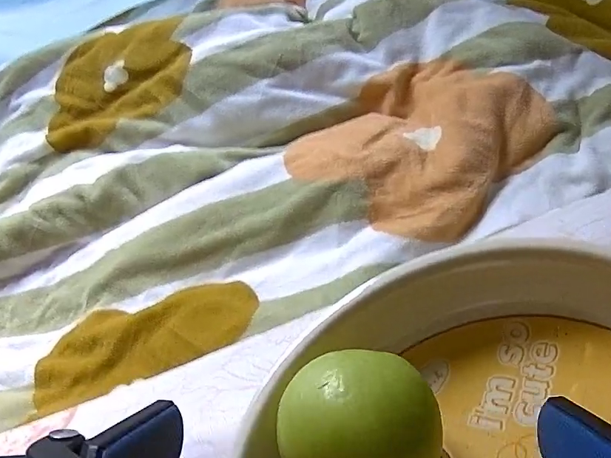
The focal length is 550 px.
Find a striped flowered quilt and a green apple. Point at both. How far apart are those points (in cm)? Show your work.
Striped flowered quilt: pixel (177, 181), depth ≈ 59.8 cm
Green apple: pixel (358, 414), depth ≈ 14.9 cm
Gap in the image plane ≈ 25.5 cm
Depth gap = 59.8 - 14.9 = 44.9 cm
Distance = √(gap in the image plane² + depth gap²) = √(25.5² + 44.9²) = 51.6 cm
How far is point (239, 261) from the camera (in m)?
0.510
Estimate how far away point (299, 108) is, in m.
0.615
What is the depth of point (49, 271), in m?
0.579
